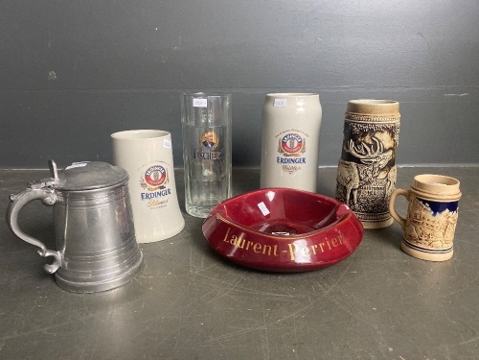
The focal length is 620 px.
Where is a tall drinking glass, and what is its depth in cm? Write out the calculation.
Location: (206, 151)
Edges: (205, 217), (207, 93)
Apparent size = √((207 − 205)² + (217 − 93)²) = 124 px
Physical size ≈ 19.6 cm
Depth = focal length × physical size / apparent size = 620 × 19.6 / 124 = 98.0 cm
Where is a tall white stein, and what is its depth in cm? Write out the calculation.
Location: (290, 141)
Edges: (288, 187), (293, 93)
Apparent size = √((293 − 288)² + (187 − 93)²) = 94 px
Physical size ≈ 14.5 cm
Depth = focal length × physical size / apparent size = 620 × 14.5 / 94 = 95.6 cm
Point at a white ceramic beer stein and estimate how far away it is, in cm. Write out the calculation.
Location: (149, 181)
Edges: (137, 130), (163, 239)
Apparent size = √((163 − 137)² + (239 − 130)²) = 112 px
Physical size ≈ 15.7 cm
Depth = focal length × physical size / apparent size = 620 × 15.7 / 112 = 86.9 cm
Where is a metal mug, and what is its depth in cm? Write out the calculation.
Location: (85, 226)
Edges: (52, 160), (113, 287)
Apparent size = √((113 − 52)² + (287 − 160)²) = 141 px
Physical size ≈ 17.3 cm
Depth = focal length × physical size / apparent size = 620 × 17.3 / 141 = 76.1 cm
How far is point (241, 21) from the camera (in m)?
1.15
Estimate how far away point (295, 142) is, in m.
0.95
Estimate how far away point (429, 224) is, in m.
0.81
